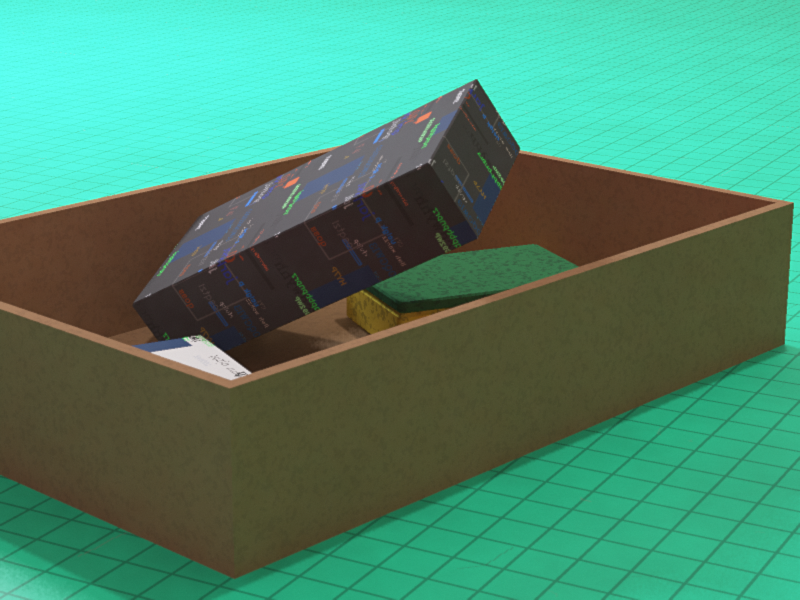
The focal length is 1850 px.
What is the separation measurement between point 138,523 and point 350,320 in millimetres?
280

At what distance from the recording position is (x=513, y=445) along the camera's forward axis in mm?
796

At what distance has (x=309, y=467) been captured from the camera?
0.70 metres

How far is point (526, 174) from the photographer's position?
1037mm

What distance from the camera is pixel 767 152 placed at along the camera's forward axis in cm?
138.8

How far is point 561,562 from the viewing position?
2.294 feet

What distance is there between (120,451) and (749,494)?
0.845 ft

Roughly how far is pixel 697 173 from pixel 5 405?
0.68m

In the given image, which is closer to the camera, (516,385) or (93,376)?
(93,376)

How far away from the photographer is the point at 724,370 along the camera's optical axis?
911 mm

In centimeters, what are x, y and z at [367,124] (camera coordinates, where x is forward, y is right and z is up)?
(148.4, -2.6, 14.1)

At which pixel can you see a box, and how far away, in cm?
[335, 224], 83.2 cm

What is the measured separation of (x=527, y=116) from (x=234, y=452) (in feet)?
2.90

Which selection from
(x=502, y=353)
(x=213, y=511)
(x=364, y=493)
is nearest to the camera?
(x=213, y=511)

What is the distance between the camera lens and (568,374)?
0.81 m

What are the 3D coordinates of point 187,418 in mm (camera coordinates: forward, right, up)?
(684, -79, -44)

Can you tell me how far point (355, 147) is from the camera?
2.940 feet

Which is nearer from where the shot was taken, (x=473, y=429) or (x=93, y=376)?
(x=93, y=376)
